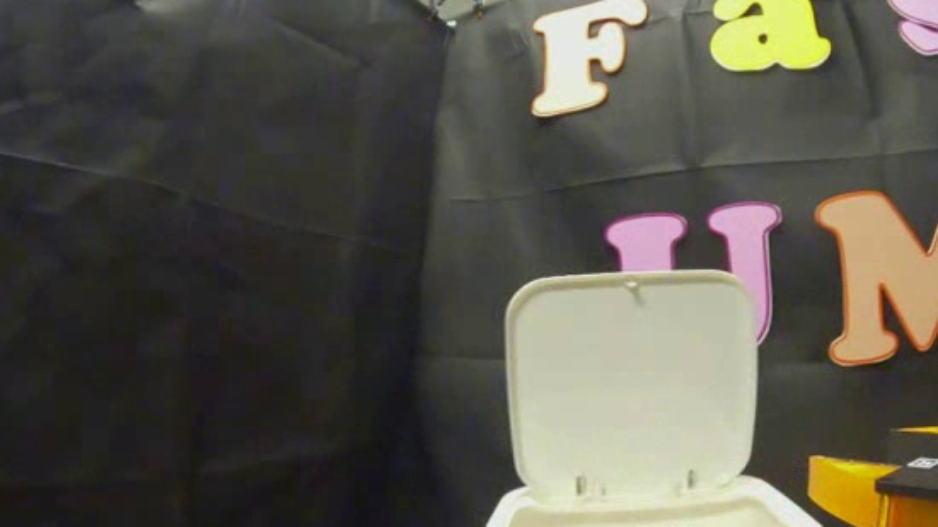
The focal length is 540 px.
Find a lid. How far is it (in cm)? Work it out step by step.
Location: (633, 341)
Edge pixels: (508, 389), (756, 380)
Span in pixels = √((756 - 508)² + (389 - 380)²) = 248 px
True span ≈ 20.1 cm
Depth = focal length × true span / span in pixels = 540 × 20.1 / 248 = 43.8 cm
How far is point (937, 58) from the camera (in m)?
0.68
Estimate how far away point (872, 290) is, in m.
0.75
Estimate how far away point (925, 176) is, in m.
0.70
